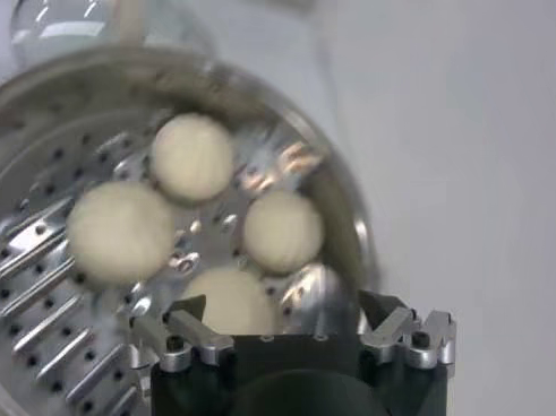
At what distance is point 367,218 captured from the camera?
12.37 inches

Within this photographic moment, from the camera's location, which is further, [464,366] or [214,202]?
[464,366]

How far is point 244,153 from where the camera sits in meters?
0.381

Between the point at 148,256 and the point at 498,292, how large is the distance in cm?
38.6

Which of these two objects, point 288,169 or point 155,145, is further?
point 288,169

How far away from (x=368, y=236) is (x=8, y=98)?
0.894 ft

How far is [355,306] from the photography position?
0.294 metres

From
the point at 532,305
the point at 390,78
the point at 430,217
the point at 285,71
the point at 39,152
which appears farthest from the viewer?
the point at 285,71

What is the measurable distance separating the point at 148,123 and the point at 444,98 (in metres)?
0.387

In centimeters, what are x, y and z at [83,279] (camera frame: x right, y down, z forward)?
(-14.2, 5.2, 26.6)

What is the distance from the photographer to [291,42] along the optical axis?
738 millimetres

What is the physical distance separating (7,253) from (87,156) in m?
0.099

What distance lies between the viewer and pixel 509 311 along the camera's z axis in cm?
41.5

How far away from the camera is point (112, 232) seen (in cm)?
24.9

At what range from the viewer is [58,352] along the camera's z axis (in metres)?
0.240

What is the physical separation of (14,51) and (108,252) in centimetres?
40.6

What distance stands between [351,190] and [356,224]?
0.031m

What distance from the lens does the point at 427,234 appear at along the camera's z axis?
0.520m

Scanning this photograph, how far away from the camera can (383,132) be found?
23.81 inches

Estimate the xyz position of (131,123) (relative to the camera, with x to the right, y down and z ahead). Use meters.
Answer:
(-0.135, -0.077, 0.340)

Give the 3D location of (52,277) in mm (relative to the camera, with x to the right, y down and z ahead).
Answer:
(-160, 49, 258)

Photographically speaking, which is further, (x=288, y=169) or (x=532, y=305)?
(x=532, y=305)

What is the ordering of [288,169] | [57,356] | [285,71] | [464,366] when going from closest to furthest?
[57,356] → [288,169] → [464,366] → [285,71]
